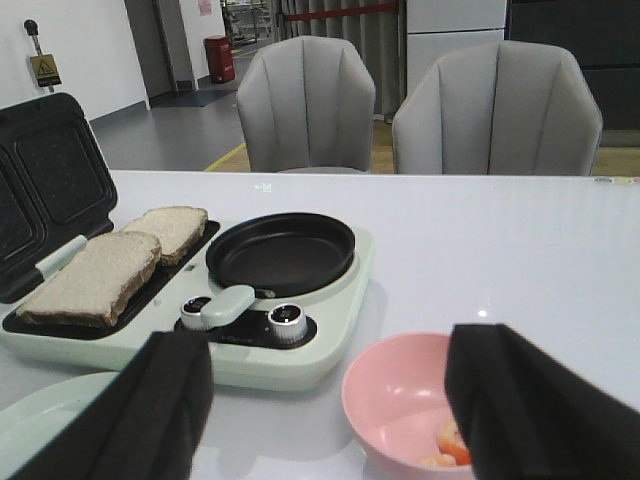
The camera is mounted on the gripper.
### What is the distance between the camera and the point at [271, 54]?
I'd estimate 174.9 cm.

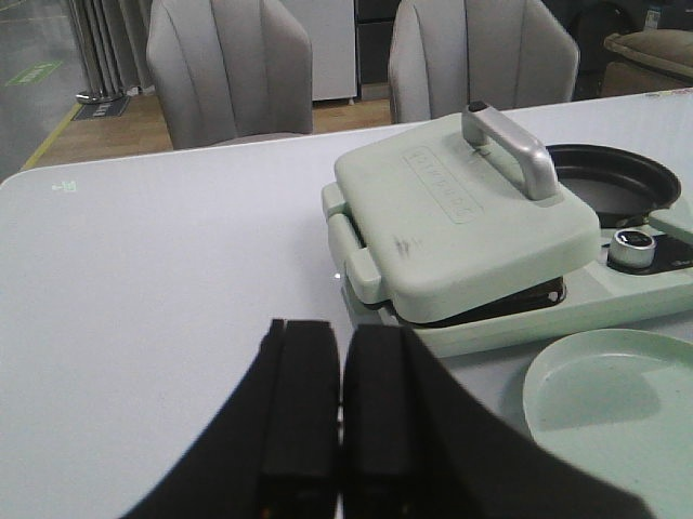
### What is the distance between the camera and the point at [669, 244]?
I'd estimate 46.8 cm.

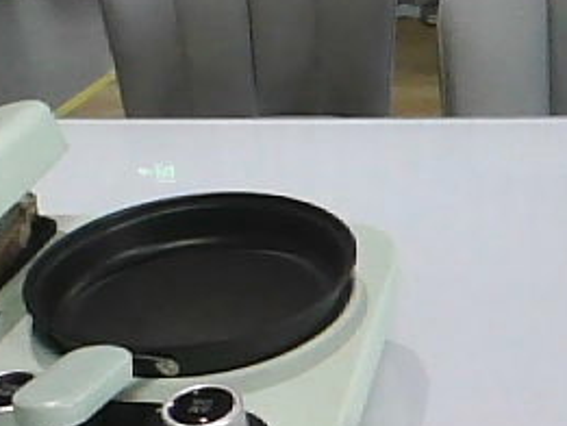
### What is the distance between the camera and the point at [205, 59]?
I'd estimate 182.0 cm.

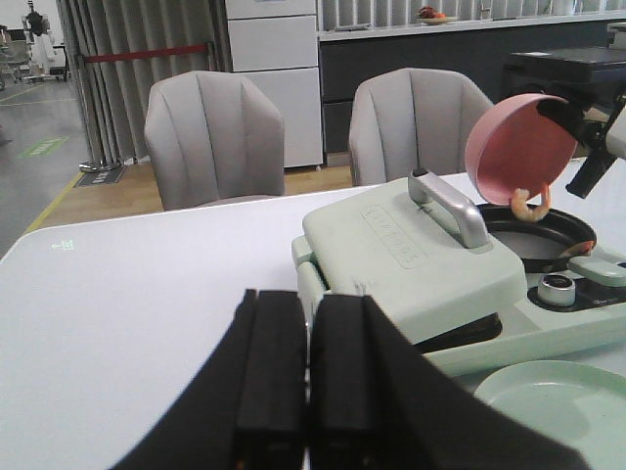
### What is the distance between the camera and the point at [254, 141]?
I'd estimate 175.0 cm.

